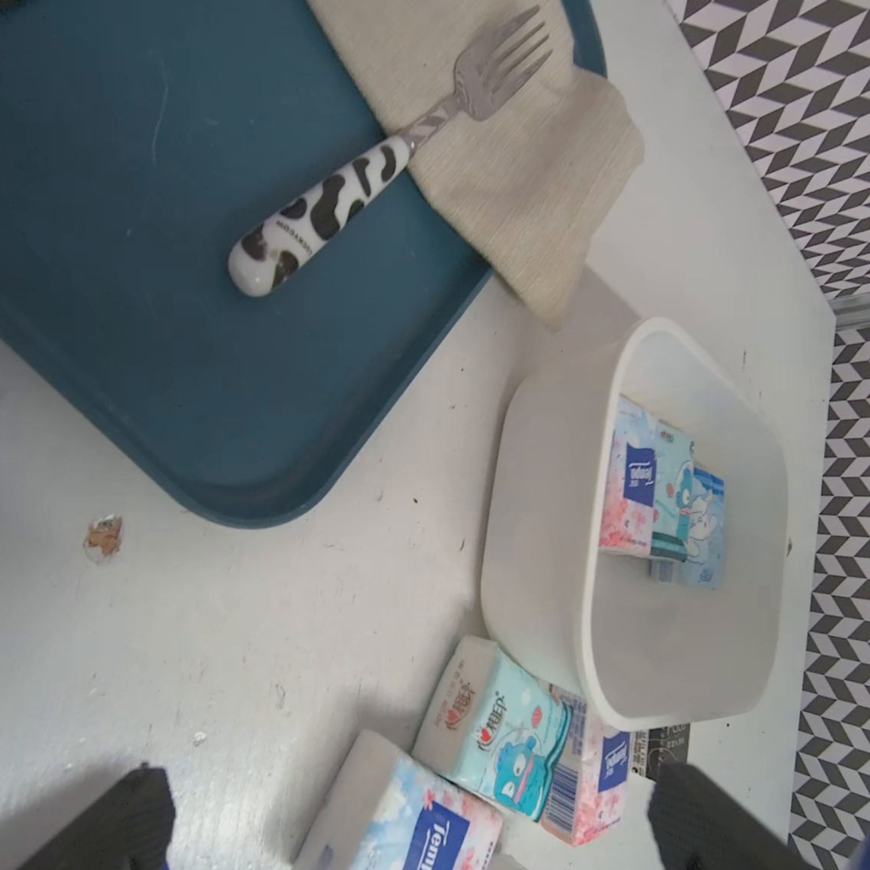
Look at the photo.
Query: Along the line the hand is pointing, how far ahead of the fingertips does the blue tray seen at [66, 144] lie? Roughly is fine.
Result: 10 cm
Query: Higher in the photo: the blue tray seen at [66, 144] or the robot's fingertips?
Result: the blue tray seen at [66, 144]
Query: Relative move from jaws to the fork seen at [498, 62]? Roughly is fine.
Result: right 5 cm, up 14 cm and forward 21 cm
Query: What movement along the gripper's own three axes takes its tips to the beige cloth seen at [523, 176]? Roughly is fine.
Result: right 6 cm, up 10 cm and forward 19 cm
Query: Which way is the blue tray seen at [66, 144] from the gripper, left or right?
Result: left
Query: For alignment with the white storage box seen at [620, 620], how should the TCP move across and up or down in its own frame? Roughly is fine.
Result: right 16 cm and down 14 cm
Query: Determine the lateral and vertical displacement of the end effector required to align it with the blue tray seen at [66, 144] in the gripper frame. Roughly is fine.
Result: left 8 cm and up 10 cm
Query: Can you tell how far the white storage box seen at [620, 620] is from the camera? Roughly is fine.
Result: 34 cm
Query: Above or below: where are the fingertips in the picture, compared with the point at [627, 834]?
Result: above
